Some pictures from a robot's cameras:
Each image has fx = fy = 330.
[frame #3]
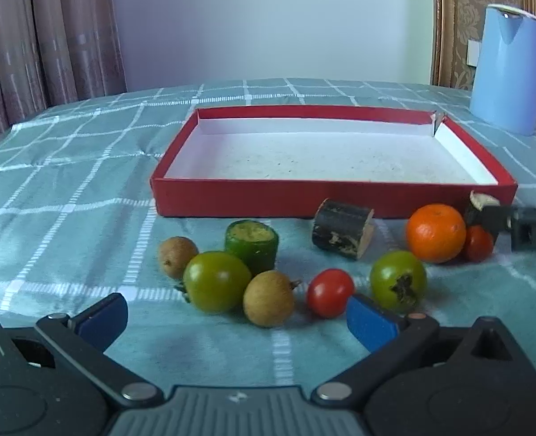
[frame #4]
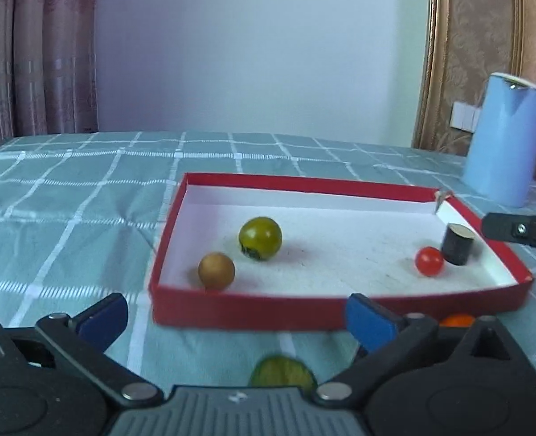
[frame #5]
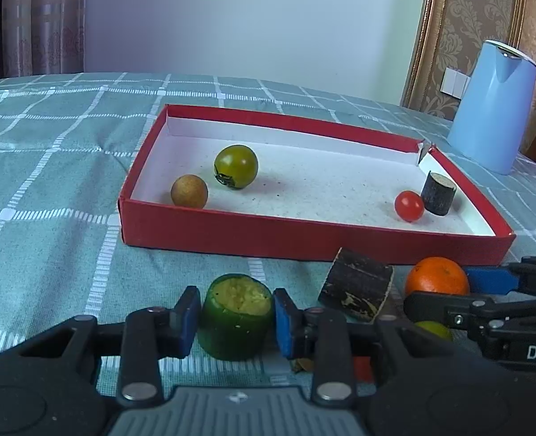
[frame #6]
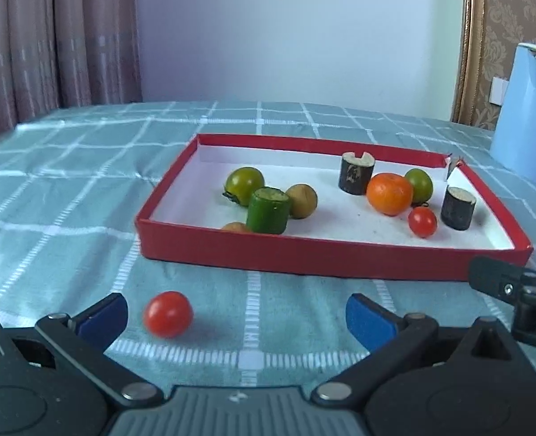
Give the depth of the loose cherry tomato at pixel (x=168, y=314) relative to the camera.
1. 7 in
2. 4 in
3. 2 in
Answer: 1
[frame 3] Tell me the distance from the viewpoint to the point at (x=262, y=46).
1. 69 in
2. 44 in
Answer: 2
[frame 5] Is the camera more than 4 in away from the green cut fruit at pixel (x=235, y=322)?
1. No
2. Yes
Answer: 2
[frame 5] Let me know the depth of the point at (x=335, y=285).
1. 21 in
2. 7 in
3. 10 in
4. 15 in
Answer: 2
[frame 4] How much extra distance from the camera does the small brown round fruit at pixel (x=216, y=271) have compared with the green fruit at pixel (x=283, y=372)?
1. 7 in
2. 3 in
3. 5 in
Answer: 2
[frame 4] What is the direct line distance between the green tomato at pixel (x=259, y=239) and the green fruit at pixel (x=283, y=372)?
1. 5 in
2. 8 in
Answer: 1
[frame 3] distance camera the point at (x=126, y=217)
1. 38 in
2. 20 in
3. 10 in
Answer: 3
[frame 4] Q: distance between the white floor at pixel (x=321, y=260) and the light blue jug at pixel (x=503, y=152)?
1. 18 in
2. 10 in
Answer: 1
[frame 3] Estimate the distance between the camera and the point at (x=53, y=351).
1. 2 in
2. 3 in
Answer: 2
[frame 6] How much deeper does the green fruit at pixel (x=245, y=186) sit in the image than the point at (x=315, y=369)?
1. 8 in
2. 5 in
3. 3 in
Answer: 2
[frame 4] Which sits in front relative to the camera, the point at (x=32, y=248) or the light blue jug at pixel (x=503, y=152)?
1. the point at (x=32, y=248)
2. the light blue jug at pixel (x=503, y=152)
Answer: 1
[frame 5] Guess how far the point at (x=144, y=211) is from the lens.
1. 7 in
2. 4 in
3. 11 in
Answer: 1
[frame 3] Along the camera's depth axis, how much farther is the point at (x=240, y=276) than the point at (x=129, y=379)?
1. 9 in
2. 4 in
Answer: 2
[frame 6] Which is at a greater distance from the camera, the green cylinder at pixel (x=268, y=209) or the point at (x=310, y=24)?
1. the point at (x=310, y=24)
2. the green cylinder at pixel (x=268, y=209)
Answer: 1
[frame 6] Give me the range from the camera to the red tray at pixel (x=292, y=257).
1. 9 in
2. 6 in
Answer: 1
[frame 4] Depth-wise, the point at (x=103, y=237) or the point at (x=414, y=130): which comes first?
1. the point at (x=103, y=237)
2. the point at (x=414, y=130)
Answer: 1
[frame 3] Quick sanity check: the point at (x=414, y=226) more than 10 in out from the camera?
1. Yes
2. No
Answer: 2
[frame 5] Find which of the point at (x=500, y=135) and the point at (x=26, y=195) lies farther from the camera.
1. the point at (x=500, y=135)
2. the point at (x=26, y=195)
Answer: 1
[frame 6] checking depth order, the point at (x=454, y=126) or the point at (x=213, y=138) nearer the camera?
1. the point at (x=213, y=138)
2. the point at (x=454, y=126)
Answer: 1
